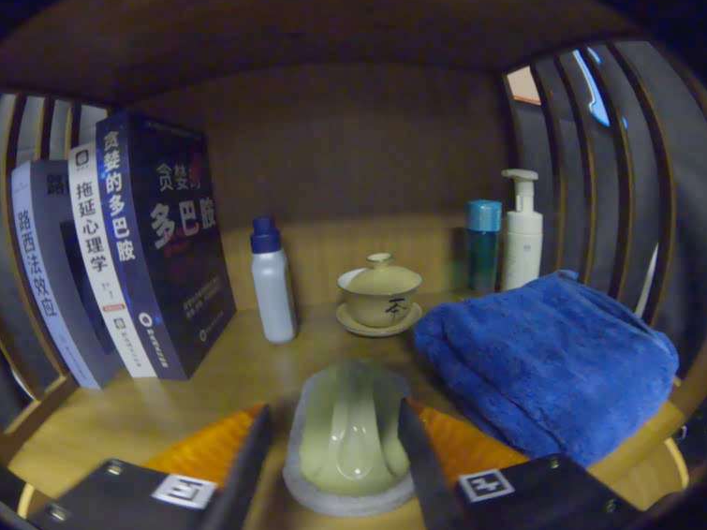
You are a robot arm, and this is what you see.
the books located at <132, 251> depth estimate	7.6 in
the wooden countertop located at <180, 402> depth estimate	7.7 in
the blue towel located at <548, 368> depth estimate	5.3 in
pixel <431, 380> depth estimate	8.5 in
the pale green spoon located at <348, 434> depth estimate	4.4 in
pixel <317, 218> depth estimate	14.5 in
